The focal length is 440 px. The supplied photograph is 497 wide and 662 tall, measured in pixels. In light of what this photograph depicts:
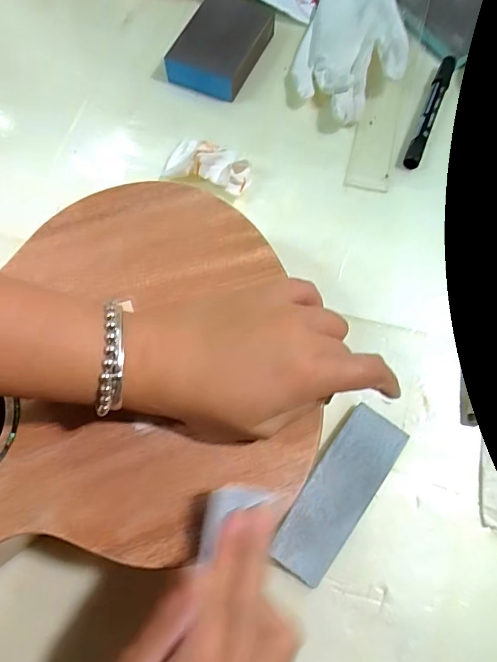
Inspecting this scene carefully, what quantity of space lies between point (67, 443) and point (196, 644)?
0.393 ft

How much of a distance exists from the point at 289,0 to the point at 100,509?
19.50 inches

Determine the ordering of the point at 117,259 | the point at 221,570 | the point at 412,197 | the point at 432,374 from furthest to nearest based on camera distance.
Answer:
the point at 412,197
the point at 432,374
the point at 117,259
the point at 221,570

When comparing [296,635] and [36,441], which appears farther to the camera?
[36,441]

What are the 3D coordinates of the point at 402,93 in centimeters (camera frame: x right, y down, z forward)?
(14.0, -21.7, 39.9)

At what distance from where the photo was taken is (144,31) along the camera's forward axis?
1.531 ft

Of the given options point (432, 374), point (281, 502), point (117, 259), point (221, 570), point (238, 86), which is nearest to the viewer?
point (221, 570)

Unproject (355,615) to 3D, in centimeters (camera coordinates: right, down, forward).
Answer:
(6.9, 18.4, 28.2)

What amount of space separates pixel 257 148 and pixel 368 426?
258 millimetres

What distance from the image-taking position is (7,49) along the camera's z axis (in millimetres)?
497

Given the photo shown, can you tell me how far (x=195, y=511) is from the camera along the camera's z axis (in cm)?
23.3

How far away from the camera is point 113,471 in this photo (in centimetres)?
23.9

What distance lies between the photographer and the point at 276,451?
0.24 m

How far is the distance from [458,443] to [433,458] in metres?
0.02

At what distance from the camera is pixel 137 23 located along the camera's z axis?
0.47 metres

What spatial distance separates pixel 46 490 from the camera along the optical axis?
237 mm

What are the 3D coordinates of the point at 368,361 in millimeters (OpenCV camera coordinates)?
(61, 15, 223)

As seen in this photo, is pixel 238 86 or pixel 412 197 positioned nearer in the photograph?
pixel 412 197

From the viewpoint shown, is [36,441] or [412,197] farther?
[412,197]

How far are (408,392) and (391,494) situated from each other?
0.07m

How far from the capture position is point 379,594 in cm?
28.5

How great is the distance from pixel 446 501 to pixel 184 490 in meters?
0.19

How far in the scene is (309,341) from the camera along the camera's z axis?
8.76 inches
